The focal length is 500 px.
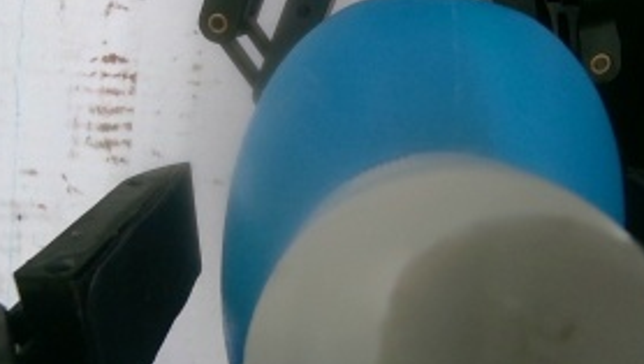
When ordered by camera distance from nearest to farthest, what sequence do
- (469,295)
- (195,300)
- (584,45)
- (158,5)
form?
(469,295) → (584,45) → (158,5) → (195,300)

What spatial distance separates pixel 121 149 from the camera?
0.34m

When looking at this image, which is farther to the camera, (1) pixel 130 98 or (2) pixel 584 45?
(1) pixel 130 98

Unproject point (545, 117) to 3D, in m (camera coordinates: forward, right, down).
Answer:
(0.079, 0.036, -0.011)

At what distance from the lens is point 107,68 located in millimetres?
335

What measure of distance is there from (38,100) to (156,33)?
0.09 m

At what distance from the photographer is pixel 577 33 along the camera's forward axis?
0.381 feet

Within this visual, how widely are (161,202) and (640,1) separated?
463mm

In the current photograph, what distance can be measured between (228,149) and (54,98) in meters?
0.12

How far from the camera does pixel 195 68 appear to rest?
33.3 centimetres

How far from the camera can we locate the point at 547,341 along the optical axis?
5.0cm

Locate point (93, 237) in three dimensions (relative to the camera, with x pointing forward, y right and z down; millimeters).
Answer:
(74, -32, 8)

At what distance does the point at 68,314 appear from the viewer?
0.216ft

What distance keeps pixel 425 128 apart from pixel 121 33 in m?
0.32

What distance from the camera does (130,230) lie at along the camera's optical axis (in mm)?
76

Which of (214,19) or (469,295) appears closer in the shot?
(469,295)

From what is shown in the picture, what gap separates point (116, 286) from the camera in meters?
0.07
